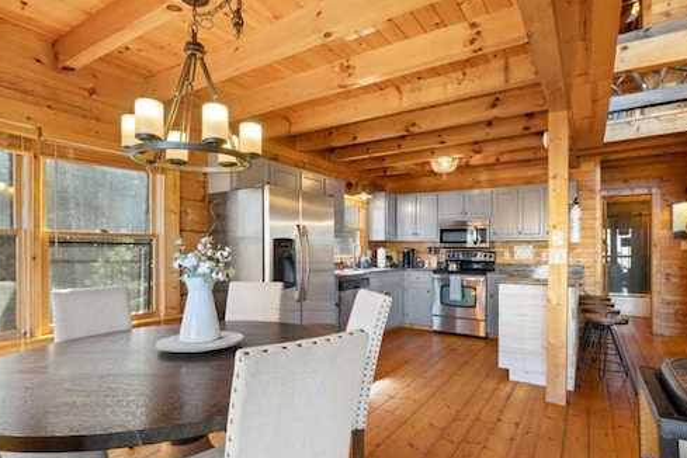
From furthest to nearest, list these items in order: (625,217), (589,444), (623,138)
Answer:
(625,217), (623,138), (589,444)

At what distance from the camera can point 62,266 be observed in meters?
2.80

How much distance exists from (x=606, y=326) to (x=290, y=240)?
3010mm

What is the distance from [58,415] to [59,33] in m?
2.60

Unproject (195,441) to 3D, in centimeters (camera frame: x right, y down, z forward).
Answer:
(-67, 98, 175)

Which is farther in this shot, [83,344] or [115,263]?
[115,263]

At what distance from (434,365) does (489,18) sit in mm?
3141

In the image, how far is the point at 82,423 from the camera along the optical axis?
103 centimetres

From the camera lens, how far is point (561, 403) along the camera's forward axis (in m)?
2.91

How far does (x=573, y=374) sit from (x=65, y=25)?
4615mm

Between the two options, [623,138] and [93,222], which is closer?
[93,222]

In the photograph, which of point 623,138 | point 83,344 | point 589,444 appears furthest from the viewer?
point 623,138

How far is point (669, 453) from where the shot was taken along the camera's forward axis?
1.15 m

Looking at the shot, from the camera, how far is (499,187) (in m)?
5.67

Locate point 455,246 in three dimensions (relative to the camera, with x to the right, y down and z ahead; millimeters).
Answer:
(1757, 285, 5946)

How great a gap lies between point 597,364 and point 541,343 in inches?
45.1

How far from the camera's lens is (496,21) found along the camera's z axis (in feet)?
7.29

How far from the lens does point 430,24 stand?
2.46 meters

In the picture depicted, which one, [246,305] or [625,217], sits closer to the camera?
[246,305]

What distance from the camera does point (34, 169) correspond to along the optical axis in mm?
2659

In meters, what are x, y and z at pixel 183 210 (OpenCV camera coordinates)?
(-1.42, -0.16, 3.54)

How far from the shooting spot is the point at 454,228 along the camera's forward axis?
19.5 feet

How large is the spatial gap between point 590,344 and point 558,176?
1.95m
